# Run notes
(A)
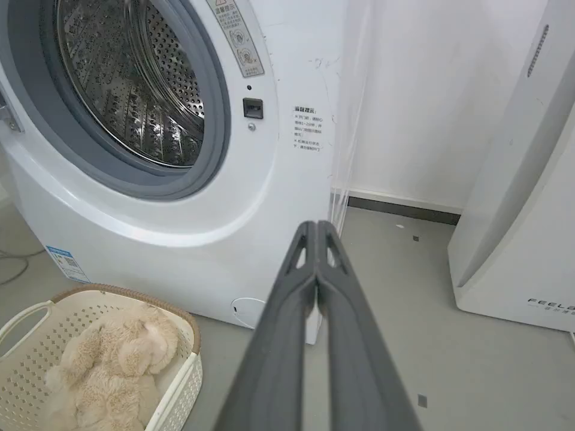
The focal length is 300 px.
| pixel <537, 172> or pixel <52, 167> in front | Pixel <537, 172> |
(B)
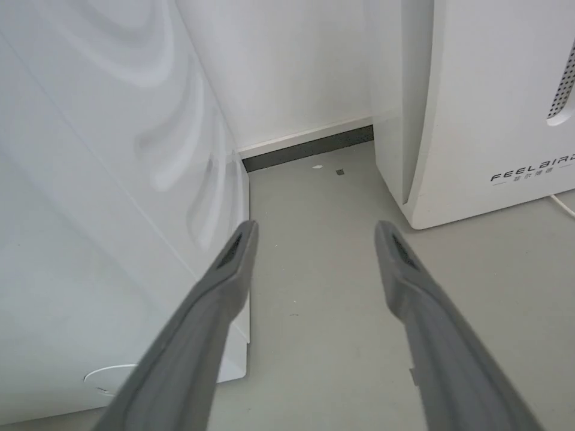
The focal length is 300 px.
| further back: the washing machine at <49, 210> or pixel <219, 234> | Pixel <219, 234> |
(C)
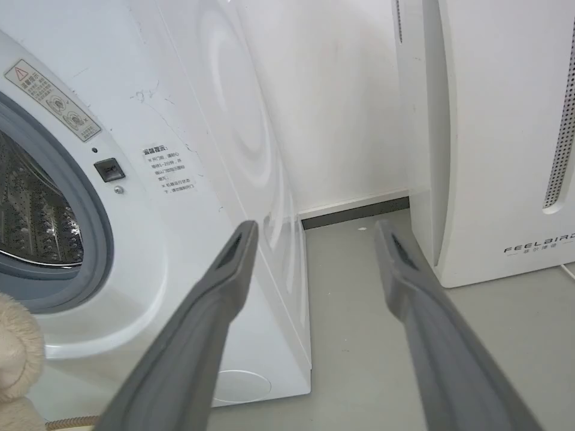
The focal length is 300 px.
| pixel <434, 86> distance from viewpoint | 0.413 m |
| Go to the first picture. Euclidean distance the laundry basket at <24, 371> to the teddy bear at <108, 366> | 0.151 m |
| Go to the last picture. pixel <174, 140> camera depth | 0.266 m |
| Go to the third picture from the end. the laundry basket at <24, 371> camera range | 0.493 m |
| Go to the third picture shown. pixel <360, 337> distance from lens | 0.593 m |
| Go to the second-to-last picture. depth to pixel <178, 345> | 0.066 m |
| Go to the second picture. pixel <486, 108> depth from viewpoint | 0.328 m |
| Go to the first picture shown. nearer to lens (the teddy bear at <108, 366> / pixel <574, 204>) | Pixel <574, 204> |
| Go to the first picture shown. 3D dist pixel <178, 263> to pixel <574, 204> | 0.653 m |
